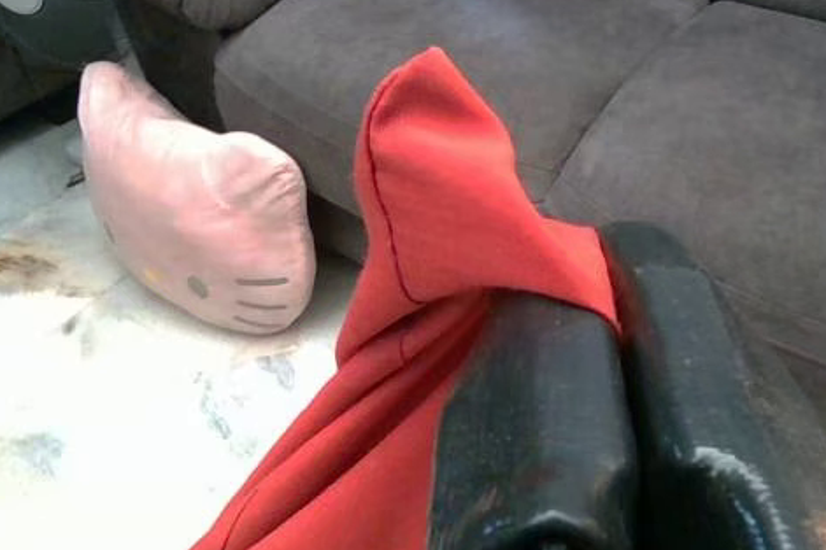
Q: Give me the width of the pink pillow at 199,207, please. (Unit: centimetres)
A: It's about 37.5 centimetres across.
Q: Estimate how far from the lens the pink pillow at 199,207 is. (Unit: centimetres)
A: The pink pillow at 199,207 sits about 95.3 centimetres away.
